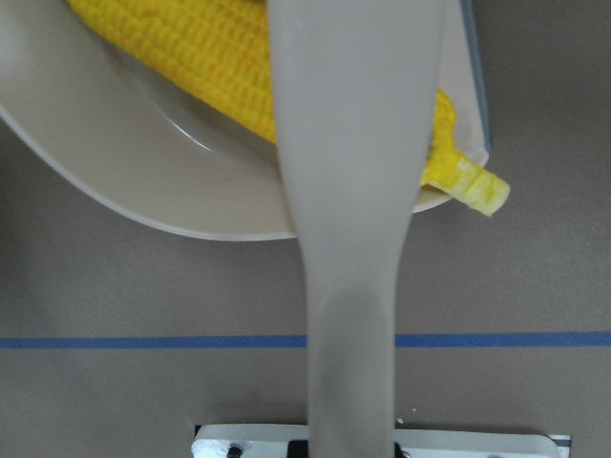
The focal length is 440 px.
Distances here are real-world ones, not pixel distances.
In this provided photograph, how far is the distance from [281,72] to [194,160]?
0.101 meters

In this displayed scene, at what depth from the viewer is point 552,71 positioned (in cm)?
17.9

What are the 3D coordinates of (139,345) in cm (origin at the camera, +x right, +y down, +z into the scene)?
(-11.7, 8.3, 31.0)

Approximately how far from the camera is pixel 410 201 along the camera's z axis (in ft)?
0.440

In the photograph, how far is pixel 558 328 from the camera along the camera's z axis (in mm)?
239

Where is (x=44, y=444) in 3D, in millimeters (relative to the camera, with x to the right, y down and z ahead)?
(-242, 200, 404)

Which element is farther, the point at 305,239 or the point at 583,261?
the point at 583,261

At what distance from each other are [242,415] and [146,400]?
7.8cm

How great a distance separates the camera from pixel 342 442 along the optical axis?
0.114 metres

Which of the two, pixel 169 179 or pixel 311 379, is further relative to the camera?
pixel 169 179

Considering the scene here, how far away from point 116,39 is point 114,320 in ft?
0.652

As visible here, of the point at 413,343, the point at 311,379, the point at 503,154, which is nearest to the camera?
the point at 311,379

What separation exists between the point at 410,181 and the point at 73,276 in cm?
24.6

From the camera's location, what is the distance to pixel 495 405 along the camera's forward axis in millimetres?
275

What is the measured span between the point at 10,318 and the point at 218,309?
6.63 inches

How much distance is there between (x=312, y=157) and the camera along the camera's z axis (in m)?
0.125

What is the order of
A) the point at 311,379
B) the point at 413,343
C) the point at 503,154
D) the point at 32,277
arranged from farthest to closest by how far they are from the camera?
the point at 32,277
the point at 413,343
the point at 503,154
the point at 311,379

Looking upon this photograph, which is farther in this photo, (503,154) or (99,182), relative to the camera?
(503,154)

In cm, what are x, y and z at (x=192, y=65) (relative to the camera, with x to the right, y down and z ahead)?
(-4.3, -6.1, 16.7)

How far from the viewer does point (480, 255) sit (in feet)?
0.741

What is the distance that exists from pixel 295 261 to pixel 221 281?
0.050 metres

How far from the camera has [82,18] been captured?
180mm

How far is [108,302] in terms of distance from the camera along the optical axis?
0.295 metres
